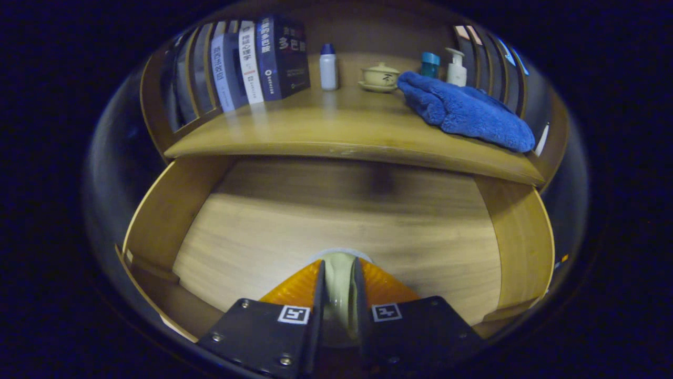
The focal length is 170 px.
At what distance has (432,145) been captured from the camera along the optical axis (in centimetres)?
12.5

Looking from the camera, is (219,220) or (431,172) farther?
(431,172)

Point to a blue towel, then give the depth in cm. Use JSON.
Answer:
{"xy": [465, 110], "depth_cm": 11.1}

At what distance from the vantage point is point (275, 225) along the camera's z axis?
217 millimetres

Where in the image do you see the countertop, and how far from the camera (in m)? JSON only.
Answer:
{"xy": [315, 131], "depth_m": 0.141}

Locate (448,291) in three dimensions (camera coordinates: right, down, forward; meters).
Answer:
(0.126, 0.127, 0.140)

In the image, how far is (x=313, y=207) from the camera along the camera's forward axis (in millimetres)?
238

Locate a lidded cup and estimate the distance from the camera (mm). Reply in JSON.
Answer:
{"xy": [379, 76], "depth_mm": 241}

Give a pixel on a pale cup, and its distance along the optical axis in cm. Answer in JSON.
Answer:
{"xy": [339, 276], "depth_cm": 11.7}

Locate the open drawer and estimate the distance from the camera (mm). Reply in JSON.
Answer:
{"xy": [347, 231], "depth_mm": 210}

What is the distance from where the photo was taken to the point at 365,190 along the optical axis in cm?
25.8

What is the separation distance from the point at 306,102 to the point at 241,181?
19.4 cm

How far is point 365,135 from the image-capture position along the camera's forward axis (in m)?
0.133

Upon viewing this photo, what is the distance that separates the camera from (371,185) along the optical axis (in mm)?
266

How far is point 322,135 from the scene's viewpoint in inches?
5.35

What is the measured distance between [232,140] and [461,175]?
382 mm

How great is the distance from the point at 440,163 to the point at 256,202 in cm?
24.8

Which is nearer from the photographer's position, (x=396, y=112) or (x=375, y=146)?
(x=375, y=146)

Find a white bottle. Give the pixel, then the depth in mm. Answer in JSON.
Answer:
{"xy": [328, 67], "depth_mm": 245}

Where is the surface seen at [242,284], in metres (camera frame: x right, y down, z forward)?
(-0.116, 0.120, 0.153)

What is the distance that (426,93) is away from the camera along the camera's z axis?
0.141 metres

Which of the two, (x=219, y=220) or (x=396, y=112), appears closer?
(x=396, y=112)

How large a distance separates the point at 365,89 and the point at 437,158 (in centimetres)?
28.9
